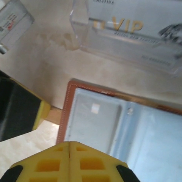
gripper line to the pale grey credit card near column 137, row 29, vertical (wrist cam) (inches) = 2.6 up
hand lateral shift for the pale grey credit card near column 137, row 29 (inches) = 2.3 right
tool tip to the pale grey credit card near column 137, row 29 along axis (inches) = 2.7
